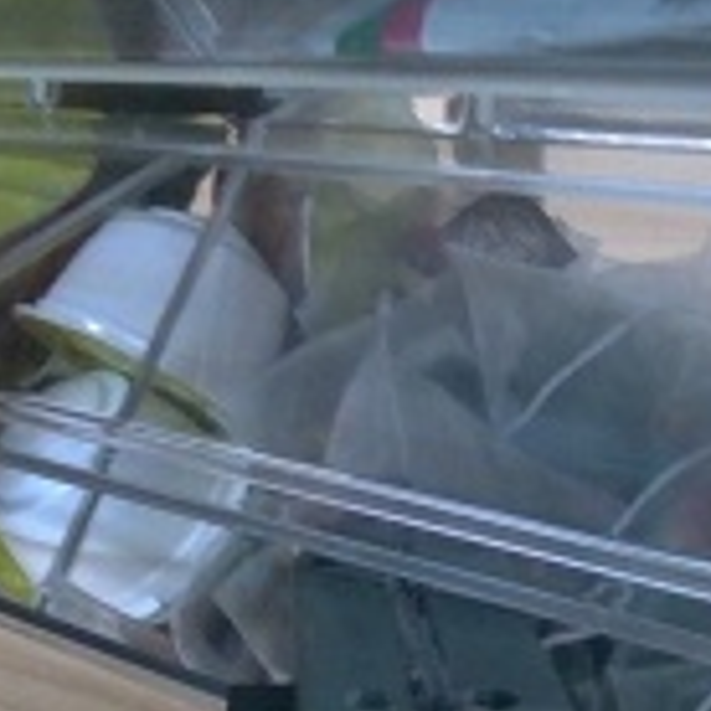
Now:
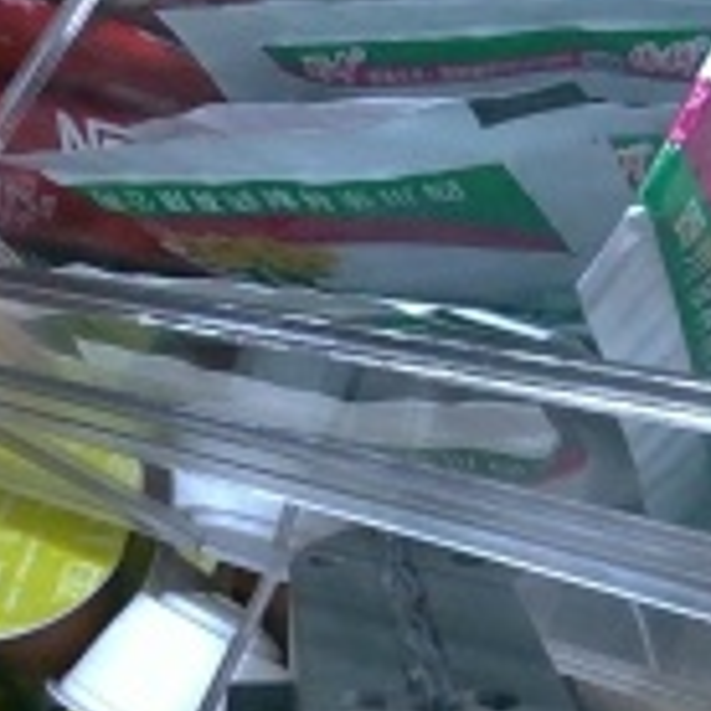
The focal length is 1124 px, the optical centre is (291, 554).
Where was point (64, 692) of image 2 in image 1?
[37, 307]
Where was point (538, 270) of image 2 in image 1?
out of view
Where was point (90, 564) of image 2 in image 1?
[60, 177]
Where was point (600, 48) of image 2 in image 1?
out of view
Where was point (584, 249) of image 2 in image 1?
out of view
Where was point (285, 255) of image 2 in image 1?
out of view
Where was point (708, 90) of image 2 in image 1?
out of view
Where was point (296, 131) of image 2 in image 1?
out of view
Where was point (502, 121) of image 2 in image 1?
out of view
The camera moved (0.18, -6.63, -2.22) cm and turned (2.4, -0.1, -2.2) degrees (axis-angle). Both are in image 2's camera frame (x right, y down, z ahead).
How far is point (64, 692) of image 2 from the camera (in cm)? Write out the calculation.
Match in image 1: (37, 307)
Lens distortion: small
With the camera's turn undone = (37, 307) rotated by (-2.4, 0.1, 2.2) degrees = (50, 347)
Disparity in y = 347 - 692 = -345 px
Pixels from centre = 347 - 554 = -207 px
Depth = (focal length * move down - pixels from centre * move ahead) / disparity = (1124 * (-6.63) - (-207) * (-2.22)) / (-345) = (-7452.12 - 459.54) / (-345) = -7911.66 / (-345) = 22.9 cm
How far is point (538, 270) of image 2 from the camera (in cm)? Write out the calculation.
Match in image 1: out of view, so can't triangulate
Estimated depth: about 13.2 cm
